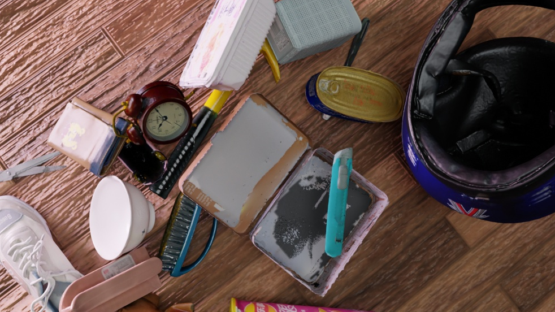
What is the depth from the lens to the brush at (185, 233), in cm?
76.7
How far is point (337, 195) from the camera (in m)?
0.703
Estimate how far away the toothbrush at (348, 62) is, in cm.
82.3
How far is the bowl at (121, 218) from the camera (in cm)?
75.6
